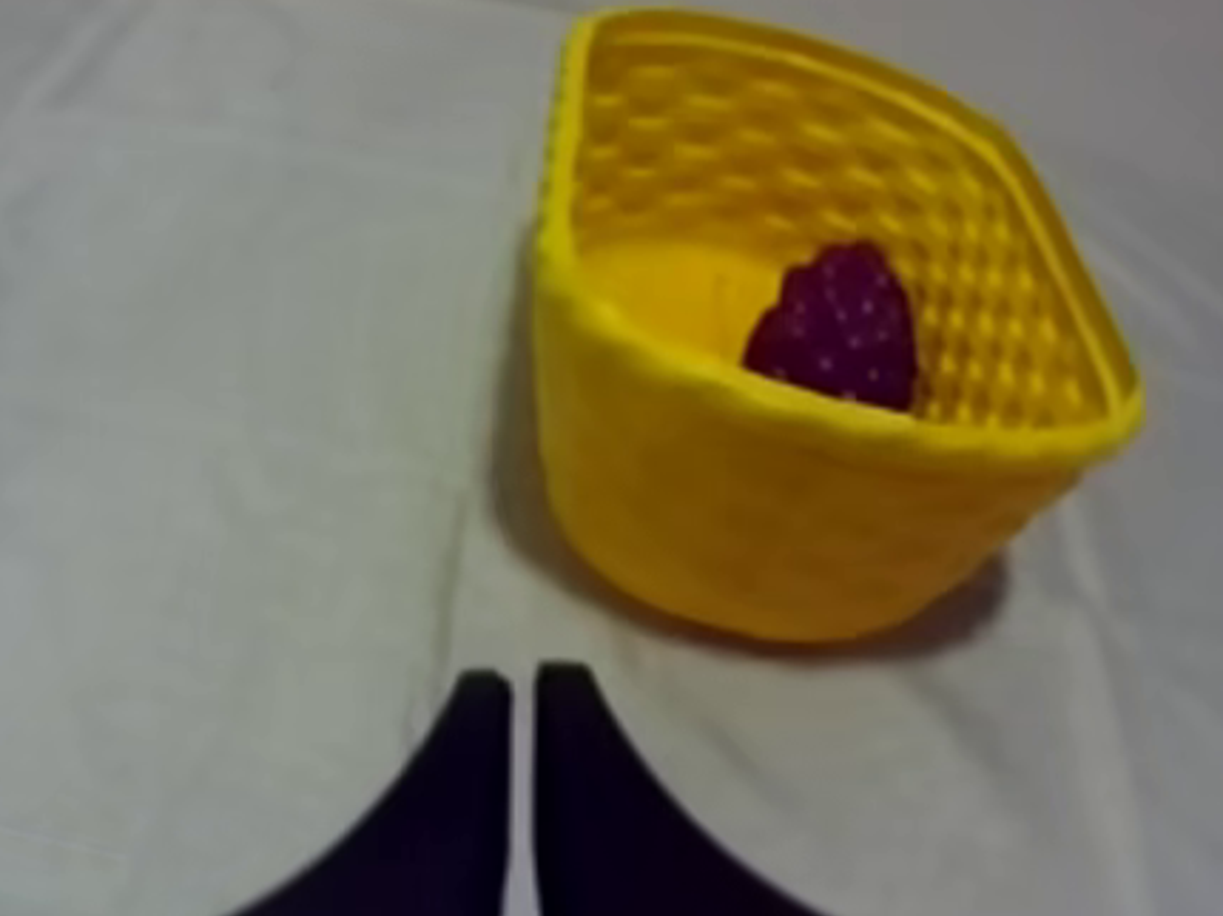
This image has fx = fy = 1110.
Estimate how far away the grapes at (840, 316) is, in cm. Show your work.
Real span ≈ 5.1 cm
Opposite edges: (779, 297), (915, 339)
Span in the image = √((915 − 779)² + (339 − 297)²) = 142 px
Depth = focal length × real span ÷ span in the image = 1110 × 5.1 ÷ 142 = 39.9 cm
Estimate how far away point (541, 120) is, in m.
0.519
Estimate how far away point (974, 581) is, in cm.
37.1
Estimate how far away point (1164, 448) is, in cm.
45.1
